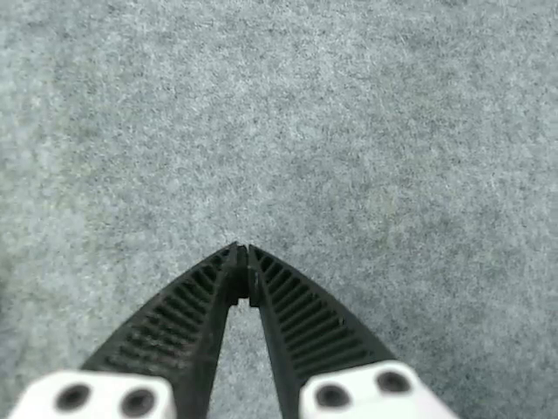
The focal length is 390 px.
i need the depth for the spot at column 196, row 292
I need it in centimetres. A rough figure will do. 11 cm
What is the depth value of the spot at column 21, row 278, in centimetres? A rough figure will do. 16 cm
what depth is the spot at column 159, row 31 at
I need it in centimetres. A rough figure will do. 19 cm
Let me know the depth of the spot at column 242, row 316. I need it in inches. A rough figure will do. 6 in
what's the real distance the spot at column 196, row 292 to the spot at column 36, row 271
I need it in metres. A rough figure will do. 0.09 m
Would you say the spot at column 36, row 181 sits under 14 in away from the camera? yes
